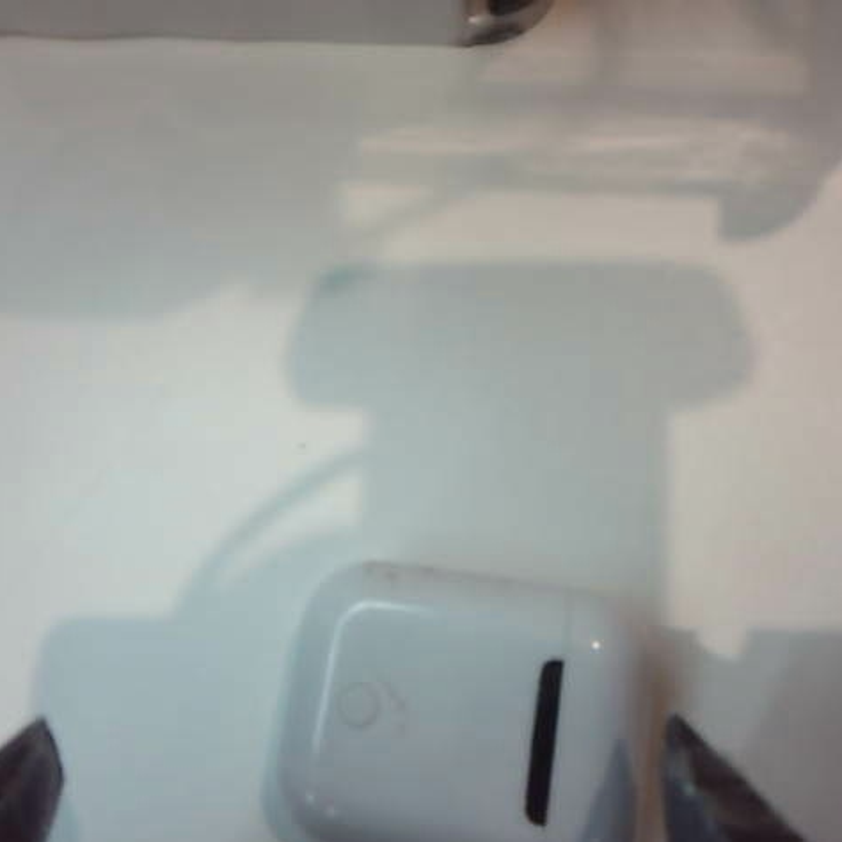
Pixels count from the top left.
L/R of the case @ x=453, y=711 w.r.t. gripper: right
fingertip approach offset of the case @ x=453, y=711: 15 millimeters
